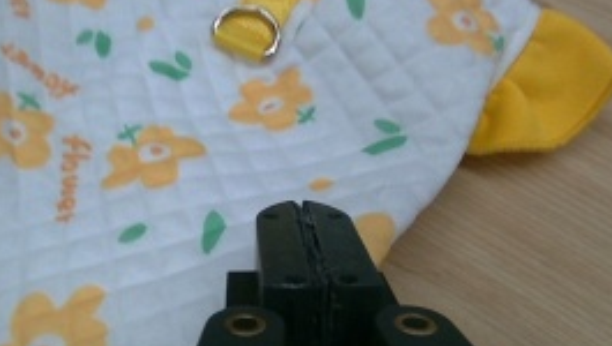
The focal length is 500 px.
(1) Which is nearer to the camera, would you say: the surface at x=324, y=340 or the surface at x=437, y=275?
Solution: The surface at x=324, y=340.
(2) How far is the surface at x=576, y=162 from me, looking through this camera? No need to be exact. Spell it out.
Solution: Seven inches.
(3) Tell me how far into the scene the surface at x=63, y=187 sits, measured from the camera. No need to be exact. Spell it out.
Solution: Five inches.
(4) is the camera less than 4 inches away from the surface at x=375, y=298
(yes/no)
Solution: Yes.
